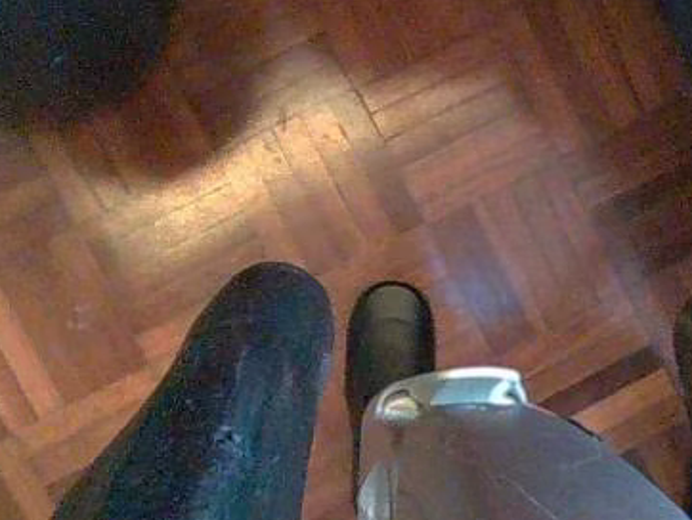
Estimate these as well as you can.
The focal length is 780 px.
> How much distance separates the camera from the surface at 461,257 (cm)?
~63.1 centimetres
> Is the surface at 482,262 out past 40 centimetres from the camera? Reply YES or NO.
YES
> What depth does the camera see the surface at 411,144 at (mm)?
~630 millimetres
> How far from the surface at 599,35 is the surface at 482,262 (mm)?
~213 millimetres
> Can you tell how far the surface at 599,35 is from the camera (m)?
~0.619 metres
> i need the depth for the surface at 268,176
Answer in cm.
~63.7 centimetres
